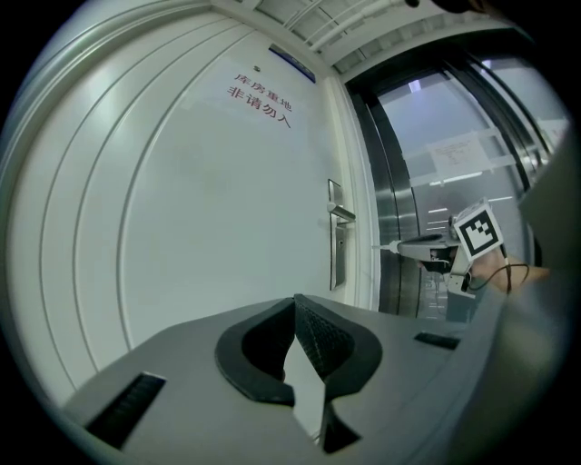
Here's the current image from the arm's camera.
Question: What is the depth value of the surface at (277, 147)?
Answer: about 28.8cm

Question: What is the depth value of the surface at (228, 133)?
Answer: about 21.1cm

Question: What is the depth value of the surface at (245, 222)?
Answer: about 22.4cm

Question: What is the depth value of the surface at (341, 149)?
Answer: about 49.1cm

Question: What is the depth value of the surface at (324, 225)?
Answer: about 37.1cm

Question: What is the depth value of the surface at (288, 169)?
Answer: about 30.3cm

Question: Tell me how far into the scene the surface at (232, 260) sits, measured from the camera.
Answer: about 20.3cm

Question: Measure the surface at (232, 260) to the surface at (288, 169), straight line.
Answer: about 23.1cm

